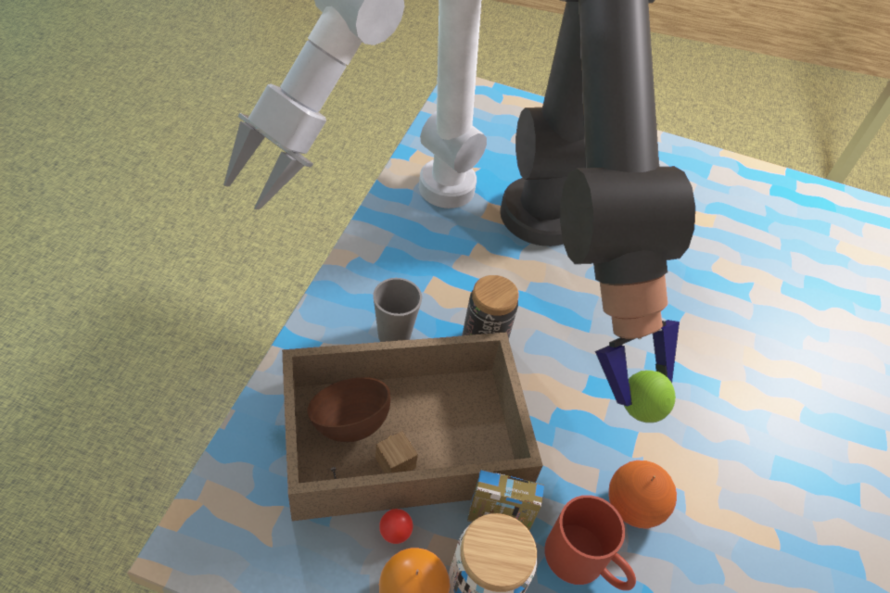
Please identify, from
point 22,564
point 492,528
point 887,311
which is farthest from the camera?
point 22,564

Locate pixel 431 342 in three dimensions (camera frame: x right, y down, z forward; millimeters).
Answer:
(-18, 61, 1001)

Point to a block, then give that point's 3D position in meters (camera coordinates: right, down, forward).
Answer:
(396,454), at (-0.060, 0.195, 0.929)

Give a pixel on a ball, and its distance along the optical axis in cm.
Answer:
[396,526], 87.4 cm

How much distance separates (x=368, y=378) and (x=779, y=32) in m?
2.890

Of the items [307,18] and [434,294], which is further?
[307,18]

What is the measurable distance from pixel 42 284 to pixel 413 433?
1528 millimetres

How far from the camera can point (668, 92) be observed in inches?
117.05

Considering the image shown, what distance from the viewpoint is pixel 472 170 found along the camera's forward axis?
129.2cm

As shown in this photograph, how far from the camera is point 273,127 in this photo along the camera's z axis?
0.903 m

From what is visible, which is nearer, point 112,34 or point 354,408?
point 354,408

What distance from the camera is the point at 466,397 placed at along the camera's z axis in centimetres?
103.7

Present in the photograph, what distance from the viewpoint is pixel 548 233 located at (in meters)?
1.216

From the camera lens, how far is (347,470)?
950 mm

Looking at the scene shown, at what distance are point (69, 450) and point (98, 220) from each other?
2.506 feet

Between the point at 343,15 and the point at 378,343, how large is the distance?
1.334 feet

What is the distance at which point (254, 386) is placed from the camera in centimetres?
101.7

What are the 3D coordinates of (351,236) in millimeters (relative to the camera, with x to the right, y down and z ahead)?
(-150, -96, 1211)

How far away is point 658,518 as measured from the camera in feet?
2.951
